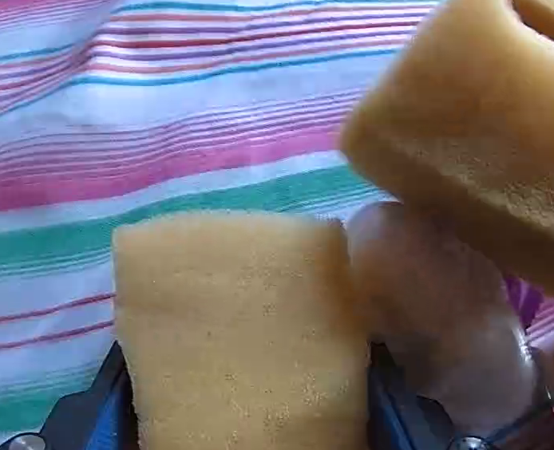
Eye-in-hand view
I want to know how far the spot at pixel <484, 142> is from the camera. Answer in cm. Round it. 9 cm
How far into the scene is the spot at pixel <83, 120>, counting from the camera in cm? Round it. 15 cm
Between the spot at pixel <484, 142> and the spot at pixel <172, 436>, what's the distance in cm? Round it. 9 cm
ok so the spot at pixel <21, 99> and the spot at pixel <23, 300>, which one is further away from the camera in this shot the spot at pixel <21, 99>
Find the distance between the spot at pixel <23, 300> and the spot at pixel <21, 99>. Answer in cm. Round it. 7 cm
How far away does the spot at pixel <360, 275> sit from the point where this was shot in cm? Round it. 11 cm
